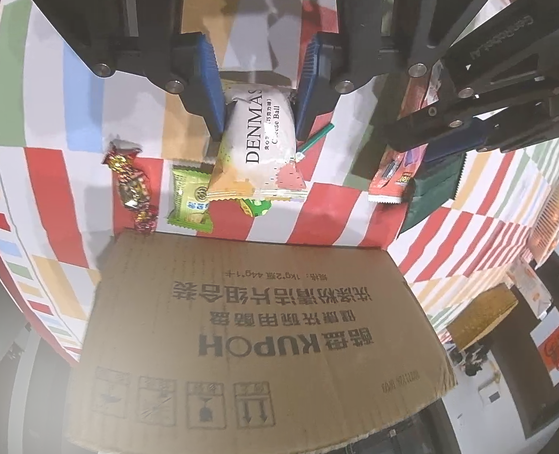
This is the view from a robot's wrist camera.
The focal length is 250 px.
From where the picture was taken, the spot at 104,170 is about thirteen centimetres away.
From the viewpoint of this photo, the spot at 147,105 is eleven centimetres away.
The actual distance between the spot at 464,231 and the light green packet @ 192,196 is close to thirty-two centimetres.
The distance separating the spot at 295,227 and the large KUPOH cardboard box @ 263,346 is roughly ten centimetres.
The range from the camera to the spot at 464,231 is twenty-six centimetres.
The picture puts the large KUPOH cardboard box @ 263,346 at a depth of twelve centimetres.
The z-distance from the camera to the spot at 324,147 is fifteen centimetres.
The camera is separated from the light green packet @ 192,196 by fourteen centimetres.
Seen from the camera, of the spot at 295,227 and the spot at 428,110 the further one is the spot at 295,227.
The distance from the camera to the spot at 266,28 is ten centimetres.
